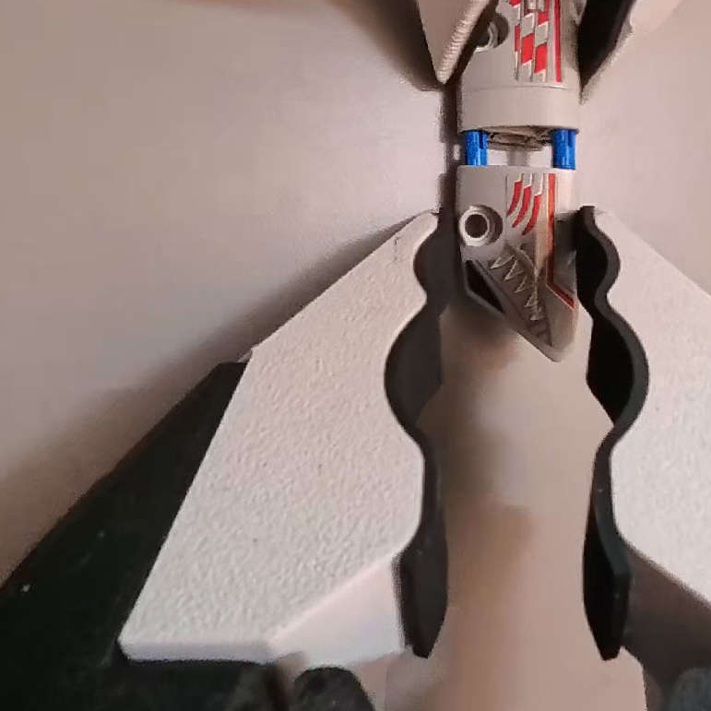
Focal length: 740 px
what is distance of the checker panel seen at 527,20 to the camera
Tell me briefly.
Approximately 0.139 metres.
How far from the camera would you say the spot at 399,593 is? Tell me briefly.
Estimated at 0.074 metres.
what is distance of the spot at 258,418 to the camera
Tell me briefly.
0.091 metres from the camera.
